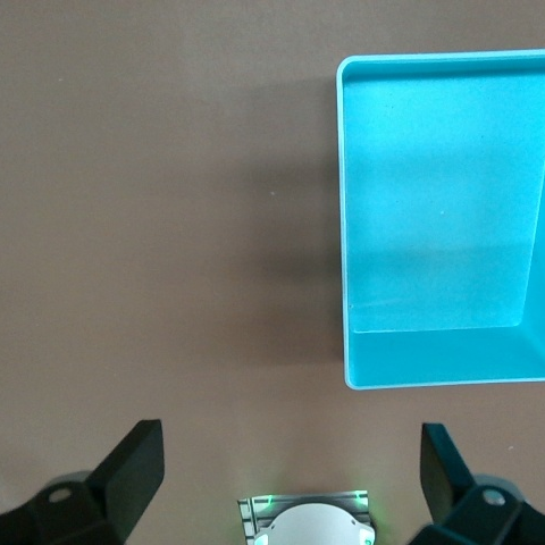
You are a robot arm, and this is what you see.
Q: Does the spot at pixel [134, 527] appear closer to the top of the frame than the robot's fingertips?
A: No.
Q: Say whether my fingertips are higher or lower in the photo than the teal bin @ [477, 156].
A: Lower.
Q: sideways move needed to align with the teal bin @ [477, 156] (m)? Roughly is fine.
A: Right: 0.18 meters.
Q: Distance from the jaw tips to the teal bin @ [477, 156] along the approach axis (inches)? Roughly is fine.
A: 13 inches.
